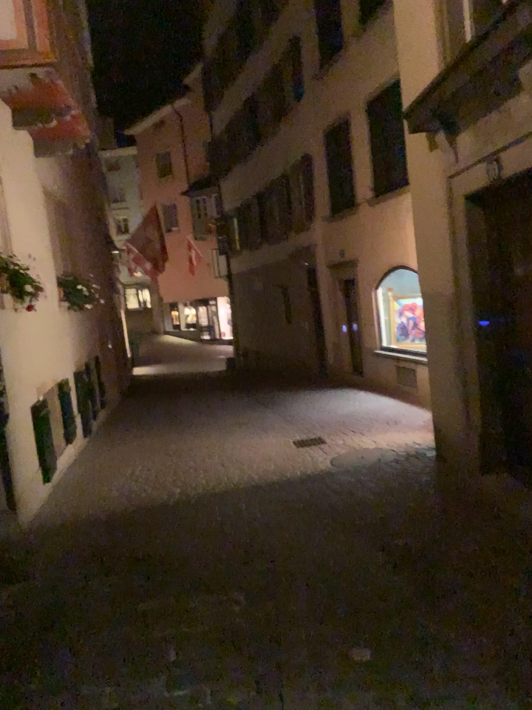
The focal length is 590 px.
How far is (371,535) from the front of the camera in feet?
13.3

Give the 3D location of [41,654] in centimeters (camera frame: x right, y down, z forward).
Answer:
(-112, 153, 296)

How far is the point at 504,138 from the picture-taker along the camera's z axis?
3.83 m

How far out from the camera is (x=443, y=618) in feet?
9.41

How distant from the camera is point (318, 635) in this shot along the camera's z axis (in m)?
2.84

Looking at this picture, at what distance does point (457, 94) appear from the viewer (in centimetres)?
414

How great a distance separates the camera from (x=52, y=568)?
4.05 m

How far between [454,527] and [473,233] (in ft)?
7.23

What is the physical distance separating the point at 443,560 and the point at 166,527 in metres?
2.23

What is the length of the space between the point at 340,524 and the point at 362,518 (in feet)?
0.61

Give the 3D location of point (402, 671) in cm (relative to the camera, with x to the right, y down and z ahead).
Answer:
(58, 136, 248)

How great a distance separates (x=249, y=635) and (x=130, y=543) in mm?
1787

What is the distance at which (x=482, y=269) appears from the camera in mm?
4656

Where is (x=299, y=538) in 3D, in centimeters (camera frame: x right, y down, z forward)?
(24, 135, 419)

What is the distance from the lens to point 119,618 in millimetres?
3242

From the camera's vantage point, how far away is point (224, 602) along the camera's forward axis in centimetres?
330
